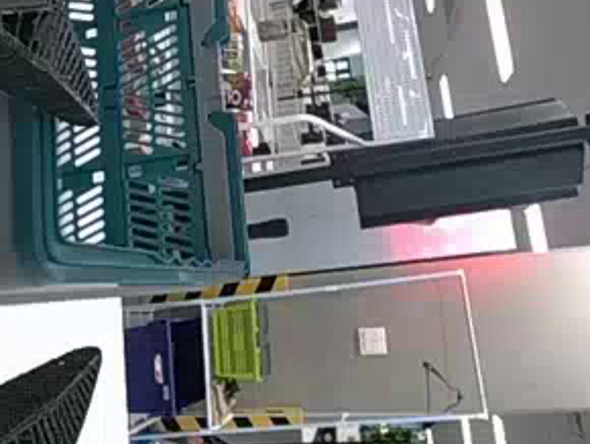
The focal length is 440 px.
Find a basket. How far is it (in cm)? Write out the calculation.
Pixel: (241, 322)
Opposite edges: (241, 304), (241, 379)
Span in pixels = 379 - 304 = 75 px
Physical span ≈ 31.8 cm
Depth = focal length · physical span / span in pixels = 440 · 31.8 / 75 = 186.6 cm
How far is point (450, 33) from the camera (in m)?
5.646
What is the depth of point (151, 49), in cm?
49.6
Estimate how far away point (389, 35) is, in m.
1.532
